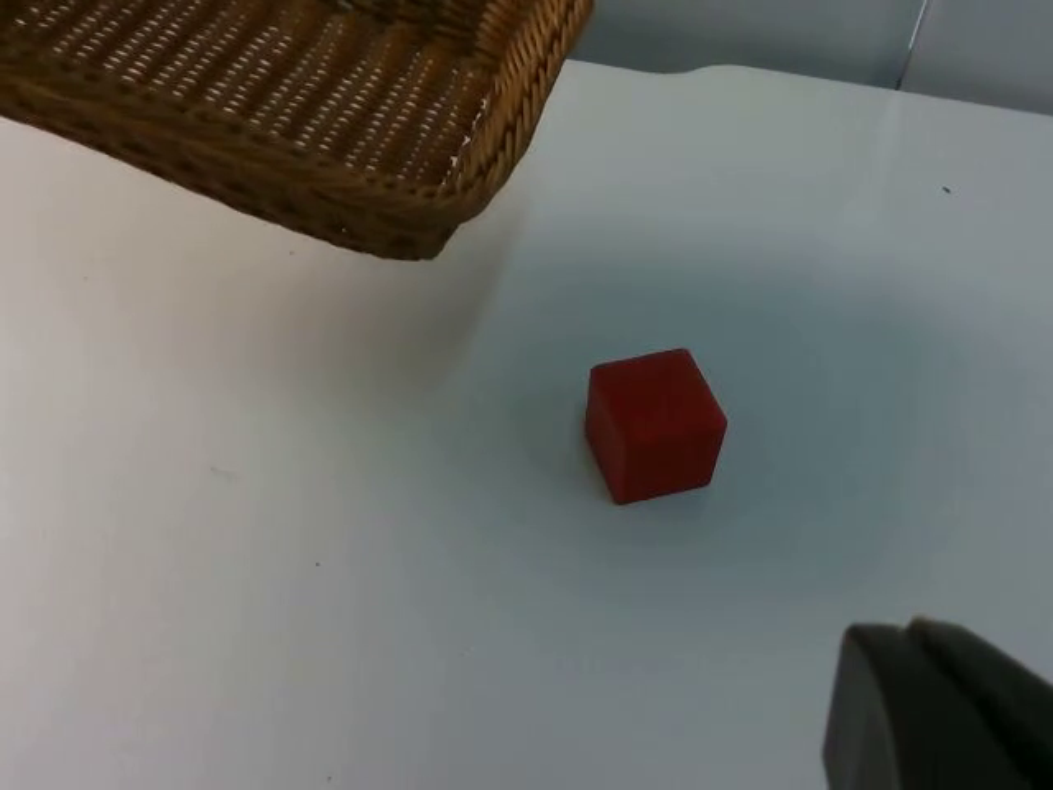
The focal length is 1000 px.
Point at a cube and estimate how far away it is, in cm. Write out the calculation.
Pixel: (657, 425)
Endpoints: (640, 355), (670, 493)
Size in the image = √((670 − 640)² + (493 − 355)²) = 141 px
Real size ≈ 6.8 cm
Distance from the camera = focal length × real size ÷ size in the image = 1000 × 6.8 ÷ 141 = 48.2 cm
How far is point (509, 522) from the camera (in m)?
0.47
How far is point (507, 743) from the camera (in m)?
0.40
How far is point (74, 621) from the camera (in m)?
0.44
